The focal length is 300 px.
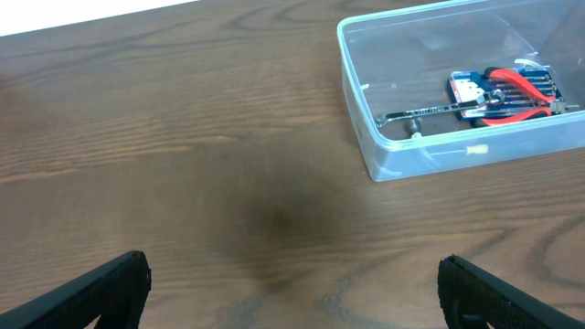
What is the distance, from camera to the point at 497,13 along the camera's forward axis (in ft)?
1.20

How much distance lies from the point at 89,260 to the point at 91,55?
0.37 m

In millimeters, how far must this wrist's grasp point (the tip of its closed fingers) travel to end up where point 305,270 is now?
225

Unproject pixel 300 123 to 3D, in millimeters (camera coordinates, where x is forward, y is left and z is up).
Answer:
(402, -8, 55)

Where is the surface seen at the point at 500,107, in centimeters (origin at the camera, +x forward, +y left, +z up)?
(36.6, -25.6, 7.2)

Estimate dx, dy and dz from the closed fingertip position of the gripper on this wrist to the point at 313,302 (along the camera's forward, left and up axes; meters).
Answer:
(0.196, -0.020, -0.102)

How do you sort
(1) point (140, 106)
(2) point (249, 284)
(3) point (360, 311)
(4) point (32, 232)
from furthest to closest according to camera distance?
1. (1) point (140, 106)
2. (4) point (32, 232)
3. (2) point (249, 284)
4. (3) point (360, 311)

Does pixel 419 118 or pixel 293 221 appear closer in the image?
pixel 293 221

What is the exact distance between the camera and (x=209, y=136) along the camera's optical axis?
404 mm

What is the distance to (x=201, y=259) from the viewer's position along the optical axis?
0.32 metres

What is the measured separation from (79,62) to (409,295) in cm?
61.4

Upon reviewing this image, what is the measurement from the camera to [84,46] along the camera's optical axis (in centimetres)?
53.1

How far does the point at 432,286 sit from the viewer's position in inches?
11.37

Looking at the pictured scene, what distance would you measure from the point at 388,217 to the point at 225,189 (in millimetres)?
193

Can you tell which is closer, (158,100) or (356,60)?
(356,60)

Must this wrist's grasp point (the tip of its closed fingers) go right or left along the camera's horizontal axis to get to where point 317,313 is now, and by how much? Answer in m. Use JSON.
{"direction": "right", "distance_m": 0.023}

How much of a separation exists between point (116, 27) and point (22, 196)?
1.120 feet

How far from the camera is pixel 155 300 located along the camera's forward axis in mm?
305

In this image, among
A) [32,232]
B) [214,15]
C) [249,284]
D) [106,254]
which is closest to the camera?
[249,284]

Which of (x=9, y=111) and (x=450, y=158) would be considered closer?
(x=450, y=158)

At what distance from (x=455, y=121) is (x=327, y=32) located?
0.818 ft

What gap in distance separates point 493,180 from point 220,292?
1.071ft

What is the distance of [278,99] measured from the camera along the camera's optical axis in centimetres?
42.7

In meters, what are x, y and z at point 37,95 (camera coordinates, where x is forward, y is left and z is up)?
(0.476, 0.416, 0.113)

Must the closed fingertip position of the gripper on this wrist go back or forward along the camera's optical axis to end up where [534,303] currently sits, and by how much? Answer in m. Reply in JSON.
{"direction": "back", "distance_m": 0.032}

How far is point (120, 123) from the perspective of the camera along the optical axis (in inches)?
16.95

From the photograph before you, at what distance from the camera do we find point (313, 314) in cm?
28.5
